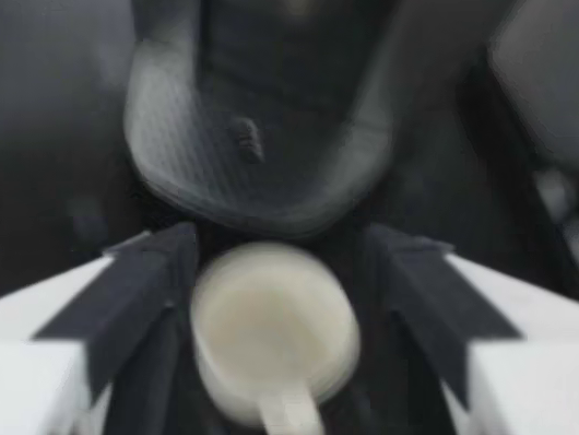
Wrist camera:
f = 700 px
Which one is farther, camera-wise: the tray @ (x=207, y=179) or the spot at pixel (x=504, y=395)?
My answer is the tray @ (x=207, y=179).
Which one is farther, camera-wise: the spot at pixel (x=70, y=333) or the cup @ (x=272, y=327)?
My answer is the cup @ (x=272, y=327).
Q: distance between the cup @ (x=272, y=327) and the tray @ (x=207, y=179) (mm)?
About 100 millimeters.
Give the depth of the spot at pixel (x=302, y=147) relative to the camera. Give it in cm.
Around 46.8 centimeters.
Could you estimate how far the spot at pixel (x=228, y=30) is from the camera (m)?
Its depth is about 0.434 meters.
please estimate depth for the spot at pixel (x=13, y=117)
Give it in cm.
48.3 centimeters or so.
